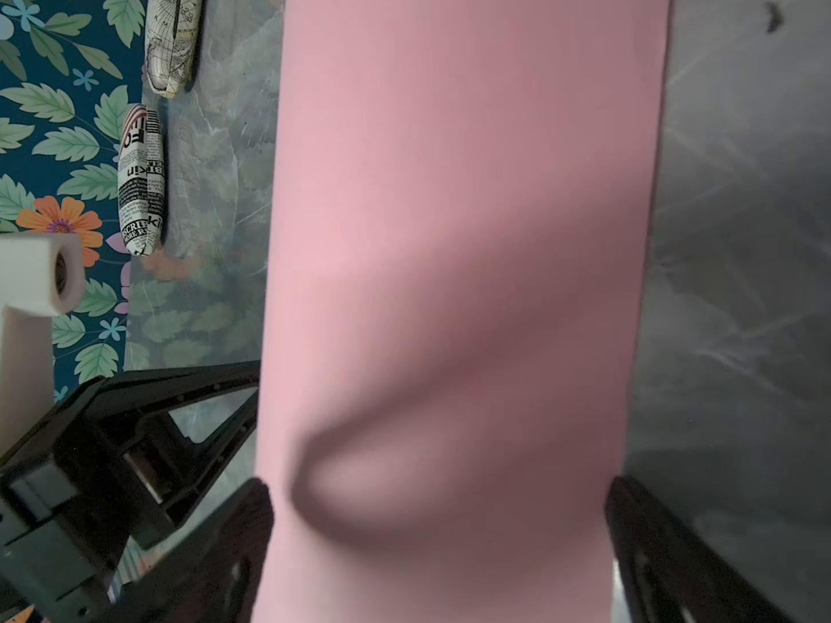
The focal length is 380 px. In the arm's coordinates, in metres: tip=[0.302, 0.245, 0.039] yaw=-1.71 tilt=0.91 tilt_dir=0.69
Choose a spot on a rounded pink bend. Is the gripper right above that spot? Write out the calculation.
Rounded pink bend: at (457, 243)
Where the gripper would land: (432, 499)
Error right in the picture ≈ 0.010 m
Error up in the picture ≈ 0.058 m
Picture right, in the arm's axes = (cos(yaw), sin(yaw)) = (cos(-1.71), sin(-1.71)) = (-0.139, -0.990)
Picture up, in the arm's axes = (-sin(yaw), cos(yaw)) = (0.990, -0.139)
Move = error right × picture right + error up × picture up = 0.010 × (-0.139, -0.990) + 0.058 × (0.990, -0.139) = (0.056, -0.018) m
Target = tip + move = (0.302, 0.245) + (0.056, -0.018) = (0.358, 0.227) m
Length of the move = √(0.056² + (-0.018)²) = 0.059 m
Lined up (within 0.02 m)? 0.059 ≥ 0.02, so no
